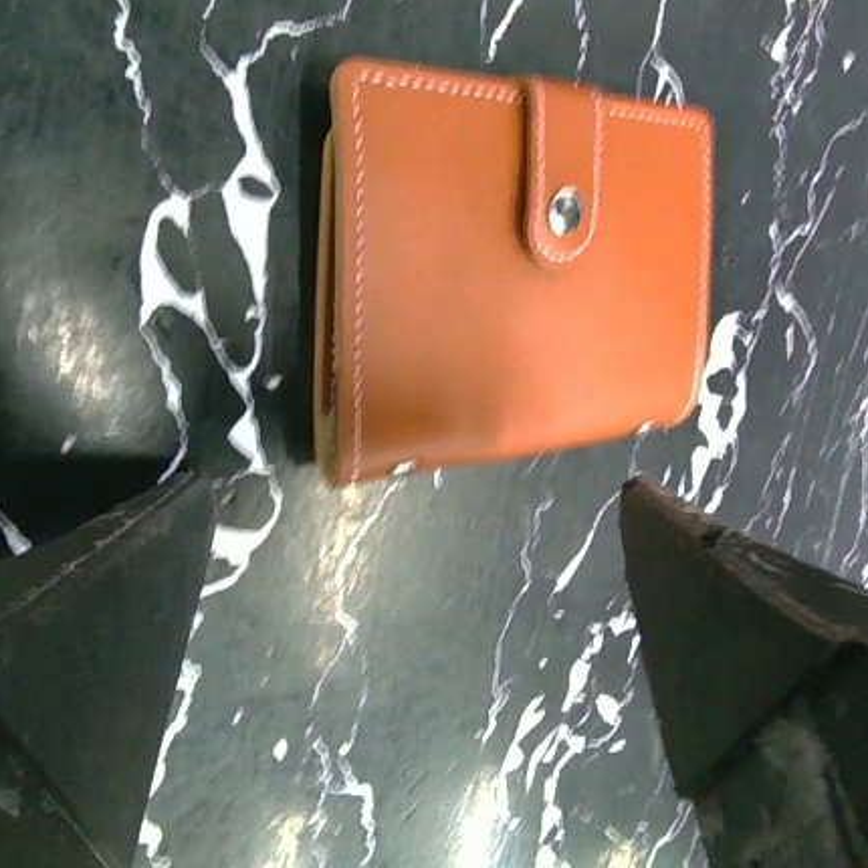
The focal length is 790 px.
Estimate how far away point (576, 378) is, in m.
0.18
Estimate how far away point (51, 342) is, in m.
0.13
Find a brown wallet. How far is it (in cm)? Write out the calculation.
Location: (517, 243)
Edge pixels: (508, 456), (520, 79)
Apparent span = √((520 − 508)² + (456 − 79)²) = 377 px
Real span ≈ 8.1 cm
Depth = focal length × real span ÷ apparent span = 790 × 8.1 ÷ 377 = 17.0 cm
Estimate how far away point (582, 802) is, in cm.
24.1
